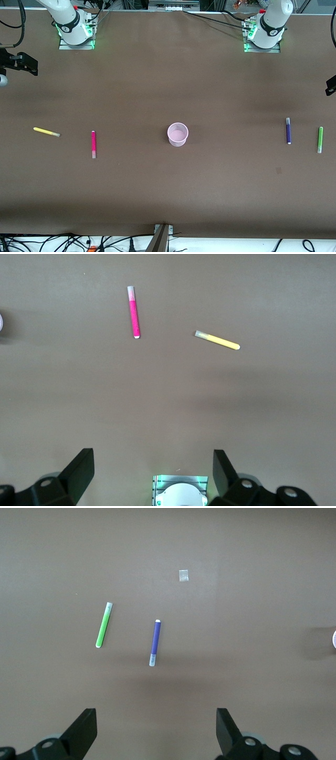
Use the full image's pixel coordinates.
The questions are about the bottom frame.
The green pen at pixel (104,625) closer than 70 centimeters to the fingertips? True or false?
true
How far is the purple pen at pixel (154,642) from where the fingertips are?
It measures 16.1 inches.
